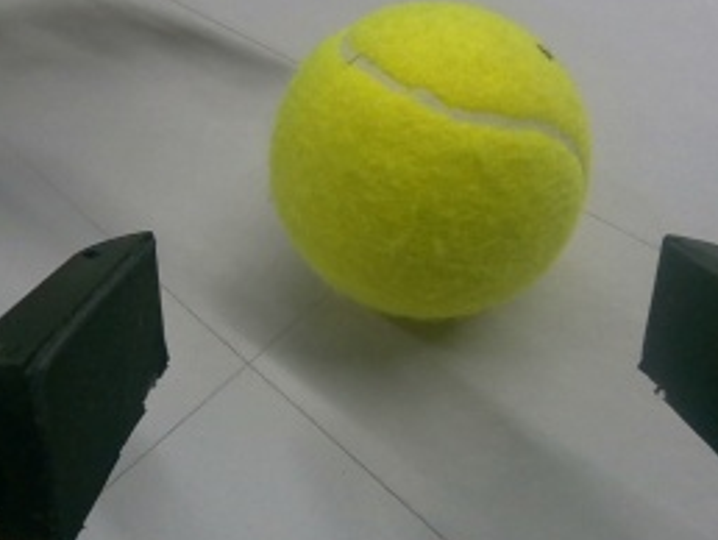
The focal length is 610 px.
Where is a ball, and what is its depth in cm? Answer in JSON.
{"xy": [429, 160], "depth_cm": 10.1}
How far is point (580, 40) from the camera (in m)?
0.222
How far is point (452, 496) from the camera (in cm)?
11.8
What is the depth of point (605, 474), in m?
0.120
